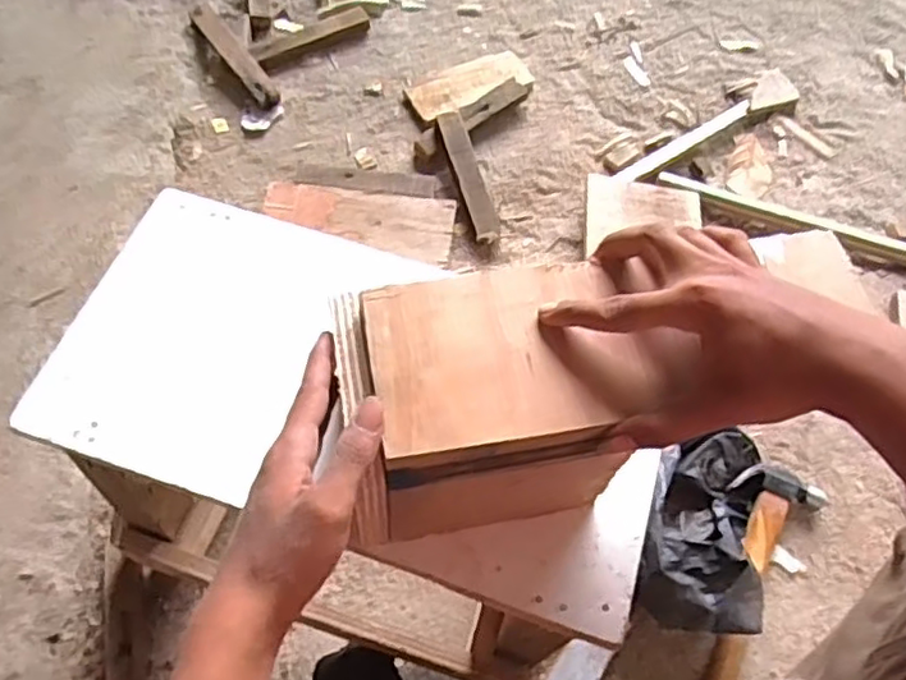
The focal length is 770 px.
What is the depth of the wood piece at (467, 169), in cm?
94.2
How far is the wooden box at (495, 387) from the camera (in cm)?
46.9
